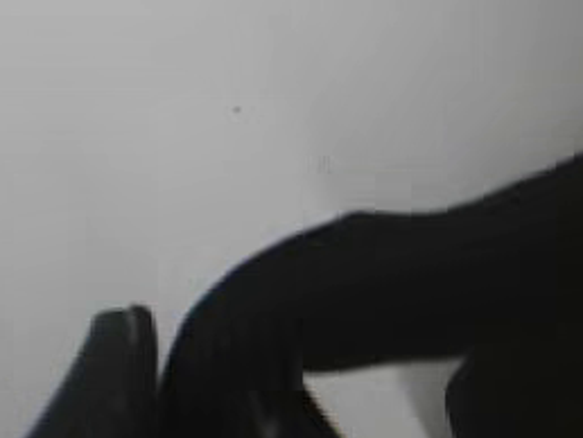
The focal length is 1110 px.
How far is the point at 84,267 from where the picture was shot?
302 mm

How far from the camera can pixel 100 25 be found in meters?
0.343

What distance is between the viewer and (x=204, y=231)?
0.307 meters

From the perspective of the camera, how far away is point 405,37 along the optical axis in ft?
1.116

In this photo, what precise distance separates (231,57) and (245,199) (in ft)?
0.167

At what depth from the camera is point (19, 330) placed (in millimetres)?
294

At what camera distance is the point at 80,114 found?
326 millimetres

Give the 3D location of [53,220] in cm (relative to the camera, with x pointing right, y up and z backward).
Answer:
(-6.7, -0.1, -31.0)

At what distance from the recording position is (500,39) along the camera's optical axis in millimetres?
339

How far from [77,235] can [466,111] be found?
117mm

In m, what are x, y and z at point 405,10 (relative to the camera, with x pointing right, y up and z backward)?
(0.035, 0.065, -0.345)

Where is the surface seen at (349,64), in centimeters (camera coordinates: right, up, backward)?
(1.7, 4.7, -33.5)

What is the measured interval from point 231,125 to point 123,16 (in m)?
0.055

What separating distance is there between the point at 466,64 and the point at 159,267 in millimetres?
111

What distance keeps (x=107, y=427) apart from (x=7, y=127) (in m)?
0.247

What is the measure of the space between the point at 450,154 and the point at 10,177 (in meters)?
0.126

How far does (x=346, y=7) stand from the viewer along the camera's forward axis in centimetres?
34.6

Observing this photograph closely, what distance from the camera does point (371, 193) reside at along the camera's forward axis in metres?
0.312
